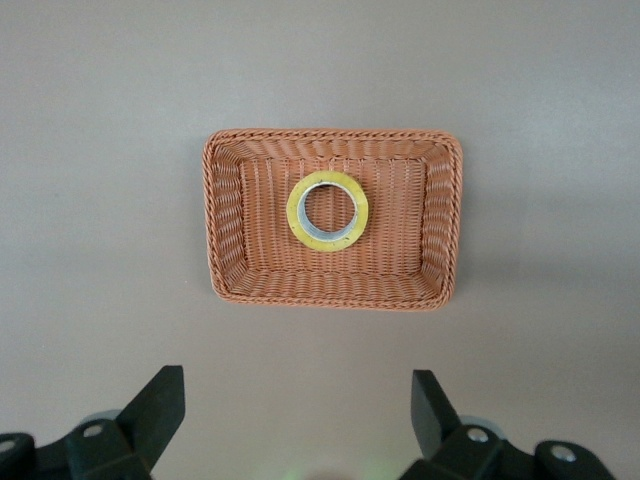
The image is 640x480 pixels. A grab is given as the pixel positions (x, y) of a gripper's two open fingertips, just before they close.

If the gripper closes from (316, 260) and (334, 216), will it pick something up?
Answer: Yes

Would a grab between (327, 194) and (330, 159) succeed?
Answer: Yes

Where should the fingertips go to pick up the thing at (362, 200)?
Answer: [[288, 187], [313, 201]]

